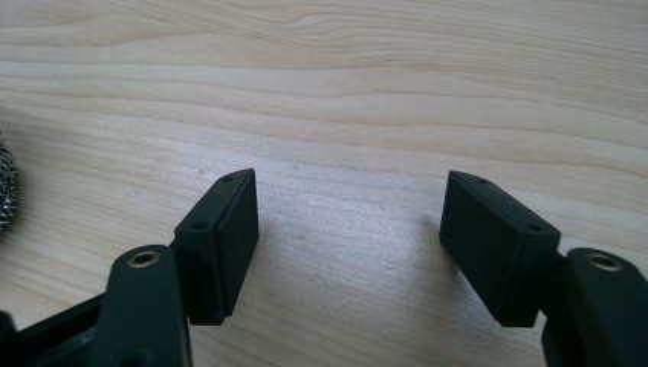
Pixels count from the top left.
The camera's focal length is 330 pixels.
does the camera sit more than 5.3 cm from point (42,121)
Yep.
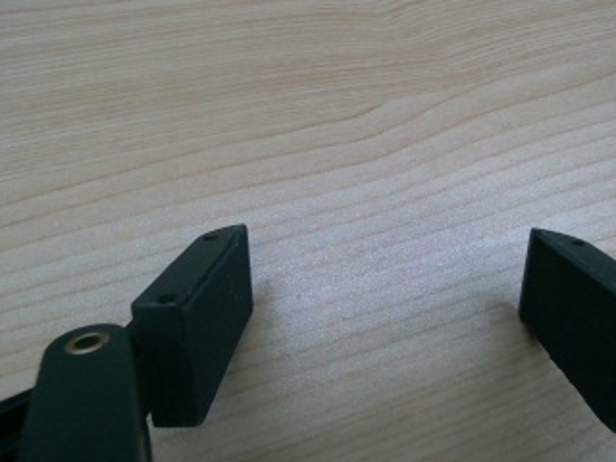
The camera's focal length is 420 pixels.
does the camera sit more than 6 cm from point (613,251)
Yep.
